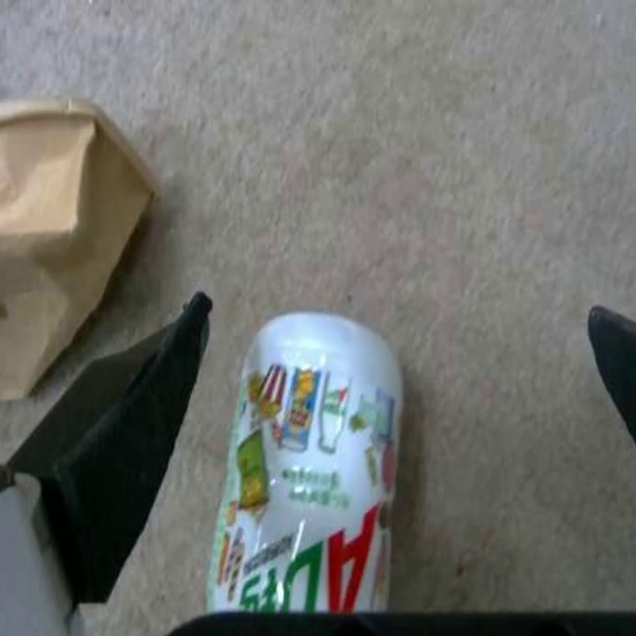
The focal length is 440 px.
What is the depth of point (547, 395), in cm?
16.8
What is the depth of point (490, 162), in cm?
19.1
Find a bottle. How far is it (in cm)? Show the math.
Position in the image: (312, 458)
Endpoints: (229, 460), (396, 472)
Apparent size = √((396 - 229)² + (472 - 460)²) = 167 px
Real size ≈ 4.7 cm
Depth = focal length · real size / apparent size = 440 · 4.7 / 167 = 12.4 cm
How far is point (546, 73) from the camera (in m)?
0.200
